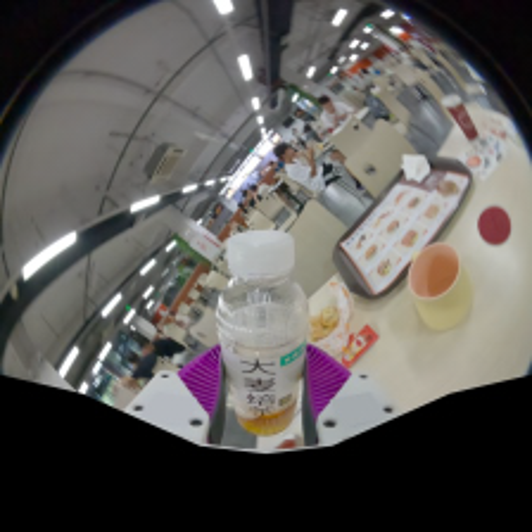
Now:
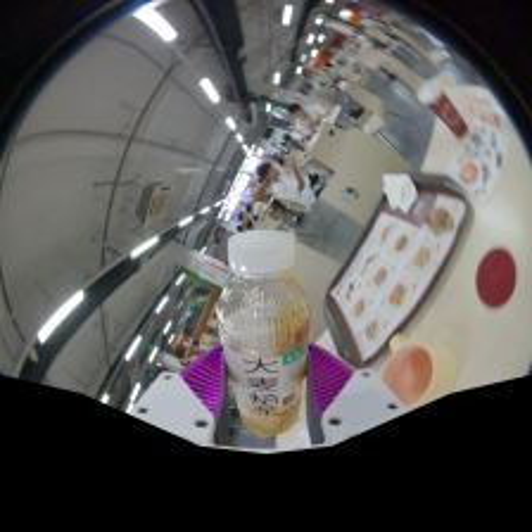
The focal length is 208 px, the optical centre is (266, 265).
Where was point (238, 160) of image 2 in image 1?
[253, 141]
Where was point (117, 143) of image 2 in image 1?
[143, 98]
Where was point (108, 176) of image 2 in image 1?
[125, 128]
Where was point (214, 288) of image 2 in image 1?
[203, 261]
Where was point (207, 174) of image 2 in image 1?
[220, 148]
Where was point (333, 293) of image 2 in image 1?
[343, 244]
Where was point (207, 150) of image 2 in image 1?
[227, 124]
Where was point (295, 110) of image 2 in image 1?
[324, 102]
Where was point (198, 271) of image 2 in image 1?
[190, 241]
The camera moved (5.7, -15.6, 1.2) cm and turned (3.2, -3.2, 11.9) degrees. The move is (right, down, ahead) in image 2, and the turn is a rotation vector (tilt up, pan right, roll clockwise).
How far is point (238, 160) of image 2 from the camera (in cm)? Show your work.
In image 1: (253, 141)
Lens distortion: too large to triangulate
Estimated depth ≈ 745.0 cm
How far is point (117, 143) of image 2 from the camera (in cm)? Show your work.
In image 1: (143, 98)
Lens distortion: too large to triangulate
Estimated depth ≈ 239.7 cm
